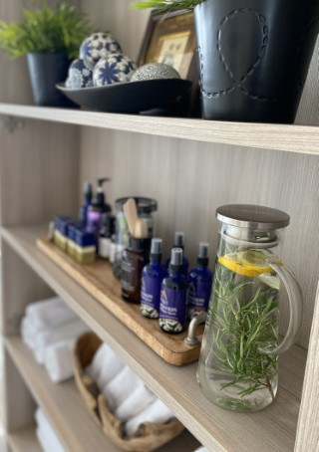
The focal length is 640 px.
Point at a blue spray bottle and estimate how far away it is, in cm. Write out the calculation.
Pixel: (173, 296)
Edge pixels: (171, 333), (176, 248)
Size in the image = sqrt((176 - 171)**2 + (333 - 248)**2) = 85 px
Real size ~ 13.2 cm
Depth = focal length * real size / size in the image = 640 * 13.2 / 85 = 99.4 cm
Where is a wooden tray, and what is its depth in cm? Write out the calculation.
Pixel: (121, 308)
Edge pixels: (39, 238), (192, 361)
Size in the image = sqrt((192 - 39)**2 + (361 - 238)**2) = 196 px
Real size ~ 33.6 cm
Depth = focal length * real size / size in the image = 640 * 33.6 / 196 = 109.7 cm
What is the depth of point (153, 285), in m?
1.04
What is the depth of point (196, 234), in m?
1.22
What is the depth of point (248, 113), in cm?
81.5
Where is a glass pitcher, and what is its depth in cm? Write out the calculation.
Pixel: (247, 310)
Edge pixels: (237, 409), (255, 206)
Size in the image = sqrt((255 - 237)**2 + (409 - 206)**2) = 204 px
Real size ~ 27.5 cm
Depth = focal length * real size / size in the image = 640 * 27.5 / 204 = 86.3 cm
